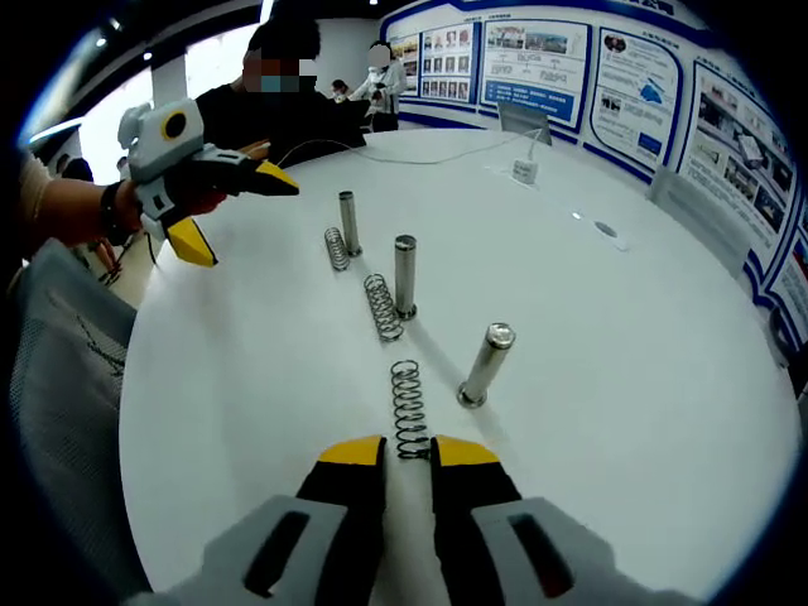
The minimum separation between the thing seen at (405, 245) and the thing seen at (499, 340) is 0.059 m.
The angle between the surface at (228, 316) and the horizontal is 0 deg.
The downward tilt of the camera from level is 46 deg.
